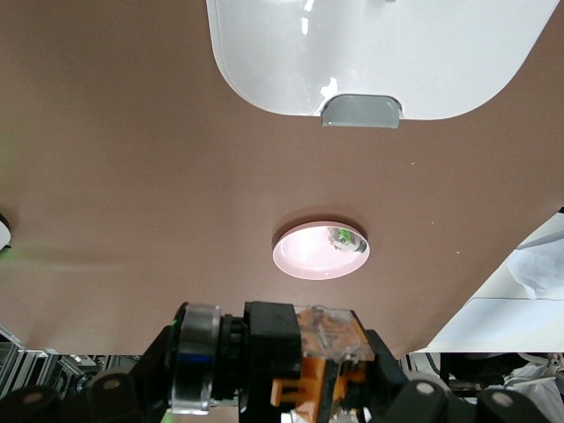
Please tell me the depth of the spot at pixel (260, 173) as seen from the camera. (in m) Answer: 0.583 m
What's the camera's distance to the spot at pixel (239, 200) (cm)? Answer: 63.3 cm
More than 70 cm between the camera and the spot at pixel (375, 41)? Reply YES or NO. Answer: NO
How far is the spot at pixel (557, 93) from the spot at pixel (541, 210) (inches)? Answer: 10.4 in
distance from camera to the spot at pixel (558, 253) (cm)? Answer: 76.3 cm
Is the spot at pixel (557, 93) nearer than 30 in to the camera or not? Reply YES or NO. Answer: YES
